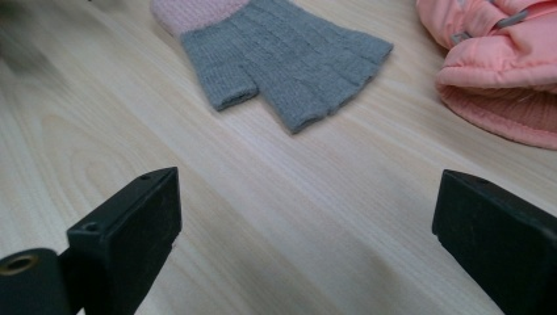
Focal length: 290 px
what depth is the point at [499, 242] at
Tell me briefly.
0.07 meters or so.
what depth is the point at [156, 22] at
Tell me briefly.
0.22 meters or so.
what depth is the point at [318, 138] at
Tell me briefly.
0.16 meters or so.
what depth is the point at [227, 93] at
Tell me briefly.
0.17 meters or so.
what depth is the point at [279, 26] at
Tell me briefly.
0.20 meters or so.
